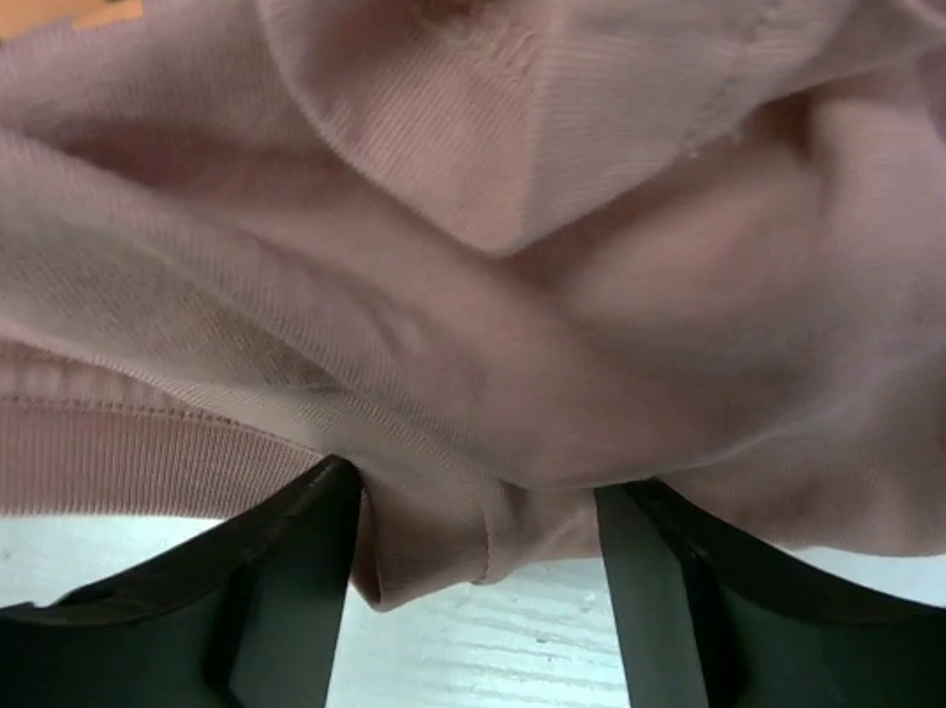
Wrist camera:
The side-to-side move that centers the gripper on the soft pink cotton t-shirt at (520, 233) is 0.6 cm right.
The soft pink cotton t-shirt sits 9.6 cm from the camera.
